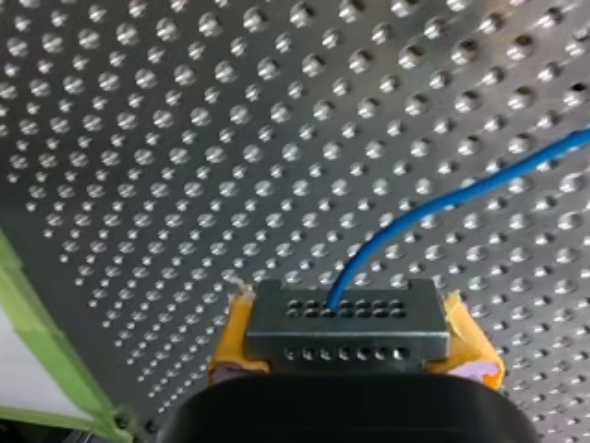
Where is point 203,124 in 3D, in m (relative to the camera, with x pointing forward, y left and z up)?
(0.267, 0.043, 0.045)

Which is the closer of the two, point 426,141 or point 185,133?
point 426,141

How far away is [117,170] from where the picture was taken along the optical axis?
0.303m

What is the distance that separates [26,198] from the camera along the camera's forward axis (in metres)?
0.339

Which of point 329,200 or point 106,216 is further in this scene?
point 106,216

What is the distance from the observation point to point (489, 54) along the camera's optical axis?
20.7cm

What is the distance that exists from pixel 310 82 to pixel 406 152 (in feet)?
0.169

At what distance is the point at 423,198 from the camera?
0.837ft

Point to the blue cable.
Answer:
[496,181]

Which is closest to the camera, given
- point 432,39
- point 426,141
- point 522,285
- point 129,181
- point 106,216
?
point 432,39

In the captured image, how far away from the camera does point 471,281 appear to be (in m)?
0.278

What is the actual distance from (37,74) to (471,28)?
0.202 m

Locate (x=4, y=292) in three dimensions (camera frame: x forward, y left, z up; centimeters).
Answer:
(41.3, 20.6, -5.1)

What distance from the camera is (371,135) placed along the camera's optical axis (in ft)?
0.798

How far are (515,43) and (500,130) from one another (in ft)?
0.117

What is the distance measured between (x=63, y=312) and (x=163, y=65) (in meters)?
0.228

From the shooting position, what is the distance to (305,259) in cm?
30.3

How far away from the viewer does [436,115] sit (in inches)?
8.99
